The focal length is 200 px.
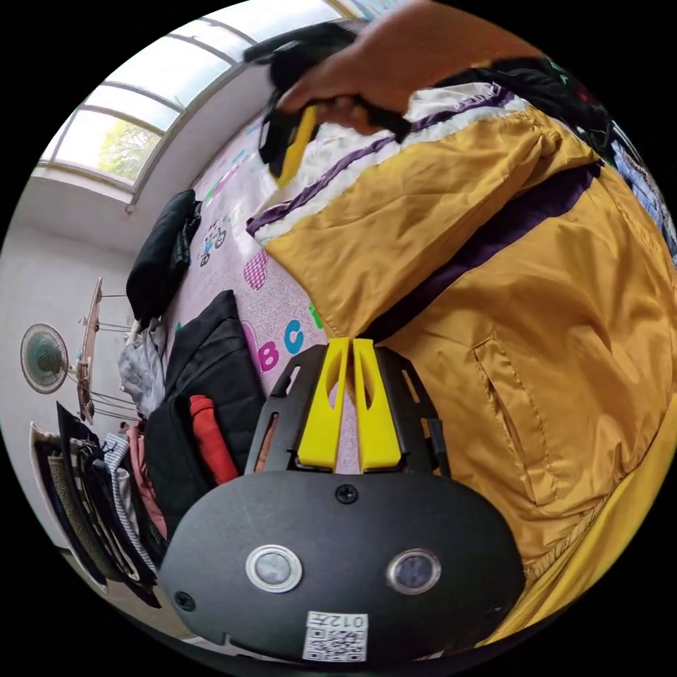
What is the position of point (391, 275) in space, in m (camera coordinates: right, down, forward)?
(0.050, -0.070, 0.191)

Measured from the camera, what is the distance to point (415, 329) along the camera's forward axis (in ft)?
0.670

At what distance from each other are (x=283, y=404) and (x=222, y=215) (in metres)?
0.766

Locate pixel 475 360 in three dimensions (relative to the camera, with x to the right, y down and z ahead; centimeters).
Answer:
(13.1, 1.6, 16.8)

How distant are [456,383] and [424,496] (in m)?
0.163

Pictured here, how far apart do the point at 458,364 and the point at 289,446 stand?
178 mm

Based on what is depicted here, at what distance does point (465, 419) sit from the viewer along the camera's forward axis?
0.556ft

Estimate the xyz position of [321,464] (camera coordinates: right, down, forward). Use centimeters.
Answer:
(-0.7, 4.1, 6.1)

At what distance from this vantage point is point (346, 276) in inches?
8.80

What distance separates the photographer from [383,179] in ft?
0.687

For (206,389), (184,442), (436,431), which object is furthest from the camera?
(206,389)

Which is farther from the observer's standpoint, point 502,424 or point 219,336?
point 219,336

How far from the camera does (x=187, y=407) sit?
0.888ft

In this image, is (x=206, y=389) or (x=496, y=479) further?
(x=206, y=389)

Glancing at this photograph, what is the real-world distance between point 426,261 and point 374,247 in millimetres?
66

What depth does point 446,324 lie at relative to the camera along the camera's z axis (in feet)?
0.614

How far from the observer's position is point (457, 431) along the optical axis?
0.170 metres

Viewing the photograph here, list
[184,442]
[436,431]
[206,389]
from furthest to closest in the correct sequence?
[206,389], [184,442], [436,431]

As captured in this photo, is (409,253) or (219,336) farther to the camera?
(219,336)

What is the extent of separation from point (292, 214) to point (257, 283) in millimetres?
147

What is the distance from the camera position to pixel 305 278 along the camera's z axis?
24.6cm

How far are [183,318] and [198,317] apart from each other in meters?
0.271

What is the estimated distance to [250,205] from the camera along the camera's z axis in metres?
0.441
